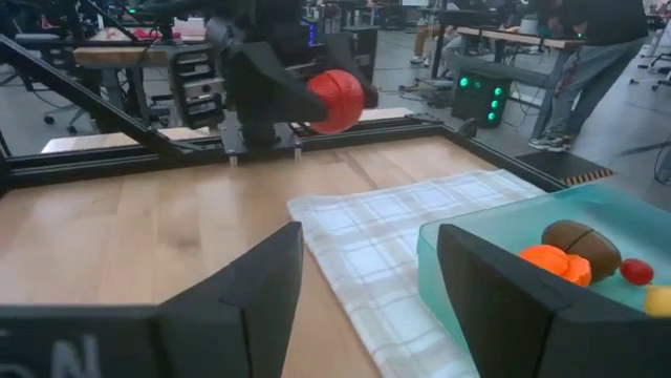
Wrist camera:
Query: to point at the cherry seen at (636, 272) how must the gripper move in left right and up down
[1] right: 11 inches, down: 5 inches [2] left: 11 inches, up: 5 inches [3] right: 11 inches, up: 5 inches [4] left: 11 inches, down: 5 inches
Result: 1
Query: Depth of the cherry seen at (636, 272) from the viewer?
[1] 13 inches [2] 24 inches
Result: 1
